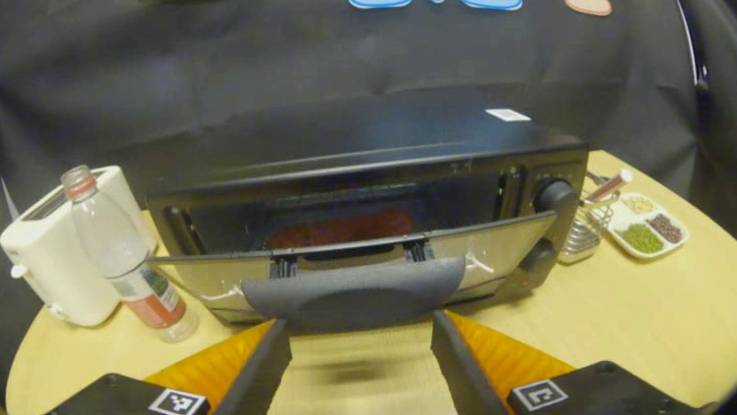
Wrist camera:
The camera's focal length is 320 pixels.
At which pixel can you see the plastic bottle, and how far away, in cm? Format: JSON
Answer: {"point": [123, 256], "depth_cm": 21.3}
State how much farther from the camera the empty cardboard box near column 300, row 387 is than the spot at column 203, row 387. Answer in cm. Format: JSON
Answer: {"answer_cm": null}
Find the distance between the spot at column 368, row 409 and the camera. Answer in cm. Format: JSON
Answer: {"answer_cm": 21.4}
